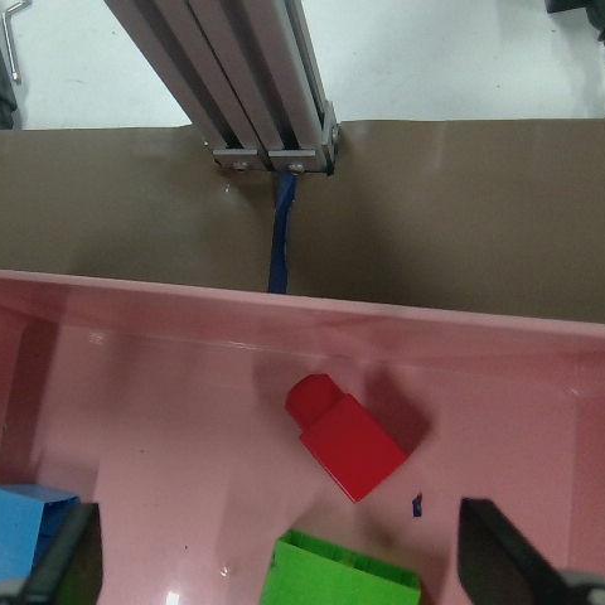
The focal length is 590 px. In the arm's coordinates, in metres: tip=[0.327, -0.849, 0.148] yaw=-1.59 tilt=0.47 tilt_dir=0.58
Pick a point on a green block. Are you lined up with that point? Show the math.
Green block: at (313, 572)
Where the gripper would land: (339, 491)
Offset right in the picture ≈ -0.009 m
Offset up in the picture ≈ -0.032 m
Picture right, in the arm's axes = (cos(yaw), sin(yaw)) = (cos(-1.59), sin(-1.59)) = (-0.019, -1.000)
Picture up, in the arm's axes = (-sin(yaw), cos(yaw)) = (1.000, -0.019)
Move = offset right × picture right + offset up × picture up = -0.009 × (-0.019, -1.000) + (-0.032) × (1.000, -0.019) = (-0.032, 0.010) m
Goal = tip + move = (0.327, -0.849) + (-0.032, 0.010) = (0.295, -0.839) m
Length of the move = √((-0.032)² + 0.010²) = 0.034 m
Lined up (within 0.02 m)? 0.034 ≥ 0.02, so no
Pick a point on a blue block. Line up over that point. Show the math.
Blue block: at (17, 519)
Where the gripper would land: (339, 491)
Offset right in the picture ≈ -0.161 m
Offset up in the picture ≈ -0.012 m
Picture right, in the arm's axes = (cos(yaw), sin(yaw)) = (cos(-1.59), sin(-1.59)) = (-0.019, -1.000)
Picture up, in the arm's axes = (-sin(yaw), cos(yaw)) = (1.000, -0.019)
Move = offset right × picture right + offset up × picture up = -0.161 × (-0.019, -1.000) + (-0.012) × (1.000, -0.019) = (-0.009, 0.161) m
Goal = tip + move = (0.327, -0.849) + (-0.009, 0.161) = (0.318, -0.688) m
Length of the move = √((-0.009)² + 0.161²) = 0.161 m
Already lined up (within 0.02 m)? 0.161 ≥ 0.02, so no
